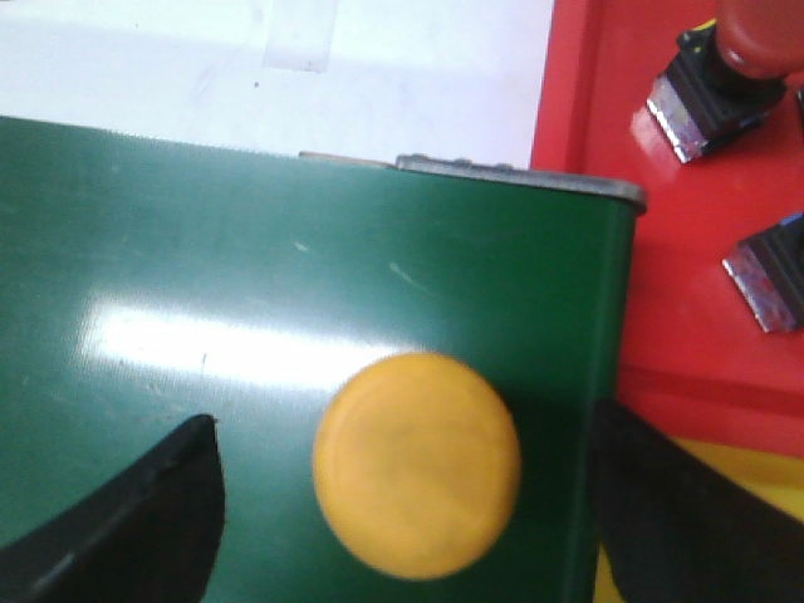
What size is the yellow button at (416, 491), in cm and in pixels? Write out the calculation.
Actual span ≈ 4.0 cm
Endpoints: (416, 353), (416, 578)
Apparent span = 578 − 353 = 225 px
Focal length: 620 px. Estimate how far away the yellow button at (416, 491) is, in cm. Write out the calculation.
Depth = focal length × actual span ÷ apparent span = 620 × 4.0 ÷ 225 = 11.0 cm
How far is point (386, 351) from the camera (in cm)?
18.8
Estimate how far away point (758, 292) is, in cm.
23.5
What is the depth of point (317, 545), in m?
0.180
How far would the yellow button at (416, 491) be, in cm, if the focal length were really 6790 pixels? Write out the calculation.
Depth = focal length × actual span ÷ apparent span = 6790 × 4.0 ÷ 225 = 120.7 cm
